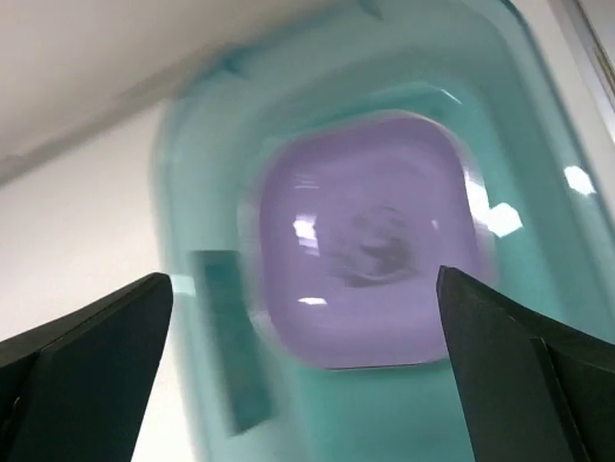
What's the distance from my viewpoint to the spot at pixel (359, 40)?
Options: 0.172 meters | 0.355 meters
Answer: 0.355 meters
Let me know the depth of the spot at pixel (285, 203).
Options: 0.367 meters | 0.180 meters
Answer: 0.367 meters
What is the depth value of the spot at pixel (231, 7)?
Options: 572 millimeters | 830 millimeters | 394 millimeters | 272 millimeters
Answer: 394 millimeters
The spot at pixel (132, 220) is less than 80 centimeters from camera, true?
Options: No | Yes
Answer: Yes
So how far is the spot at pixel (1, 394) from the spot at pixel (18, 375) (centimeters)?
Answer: 0.4 centimeters
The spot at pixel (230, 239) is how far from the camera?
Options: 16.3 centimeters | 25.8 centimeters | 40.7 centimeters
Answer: 40.7 centimeters
